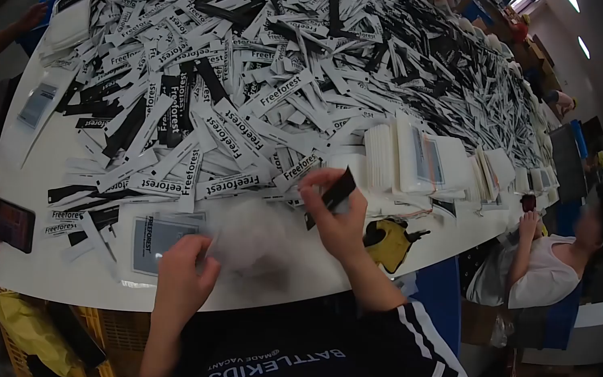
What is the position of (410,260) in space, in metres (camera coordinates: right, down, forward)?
(0.258, 0.168, 0.524)

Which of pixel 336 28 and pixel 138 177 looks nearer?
pixel 138 177

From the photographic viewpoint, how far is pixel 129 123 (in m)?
0.319

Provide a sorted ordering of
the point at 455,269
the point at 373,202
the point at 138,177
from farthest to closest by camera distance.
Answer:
the point at 455,269
the point at 373,202
the point at 138,177

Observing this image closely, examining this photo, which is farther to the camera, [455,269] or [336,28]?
[455,269]

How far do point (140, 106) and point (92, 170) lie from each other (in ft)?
0.442

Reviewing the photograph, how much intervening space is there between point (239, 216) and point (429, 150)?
342mm

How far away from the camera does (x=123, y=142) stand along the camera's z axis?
312 millimetres

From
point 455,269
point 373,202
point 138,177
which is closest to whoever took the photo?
point 138,177

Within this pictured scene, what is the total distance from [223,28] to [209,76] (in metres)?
0.106

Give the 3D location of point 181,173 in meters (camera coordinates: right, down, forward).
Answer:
(-0.175, -0.021, 0.332)

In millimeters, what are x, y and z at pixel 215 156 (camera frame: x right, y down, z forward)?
(-132, -49, 361)

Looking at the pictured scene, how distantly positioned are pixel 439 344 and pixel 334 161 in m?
0.333

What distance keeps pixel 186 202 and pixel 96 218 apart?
17.5 centimetres

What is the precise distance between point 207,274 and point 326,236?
0.149 meters

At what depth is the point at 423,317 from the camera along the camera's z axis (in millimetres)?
306

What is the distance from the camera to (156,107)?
0.322 m

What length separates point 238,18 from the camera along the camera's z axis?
1.239ft

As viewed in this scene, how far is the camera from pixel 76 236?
0.874 ft

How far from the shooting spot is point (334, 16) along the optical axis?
0.454 m

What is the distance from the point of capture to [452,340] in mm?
593

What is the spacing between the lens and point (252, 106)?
385 millimetres
